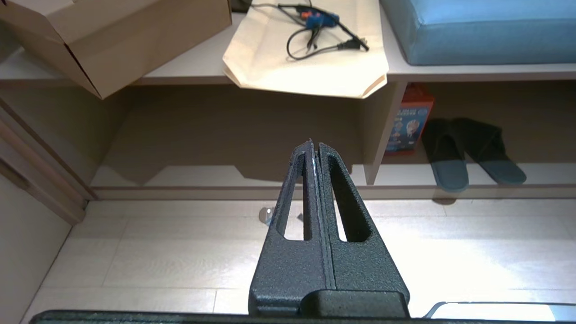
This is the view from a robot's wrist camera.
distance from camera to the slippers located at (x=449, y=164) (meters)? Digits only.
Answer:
0.819
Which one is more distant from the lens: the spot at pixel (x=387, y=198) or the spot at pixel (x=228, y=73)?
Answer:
spot at pixel (x=387, y=198)
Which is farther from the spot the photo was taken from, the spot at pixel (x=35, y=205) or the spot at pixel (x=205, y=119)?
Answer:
spot at pixel (x=205, y=119)
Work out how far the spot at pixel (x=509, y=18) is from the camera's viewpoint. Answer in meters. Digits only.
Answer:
0.487
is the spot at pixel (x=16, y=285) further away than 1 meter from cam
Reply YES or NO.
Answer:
NO
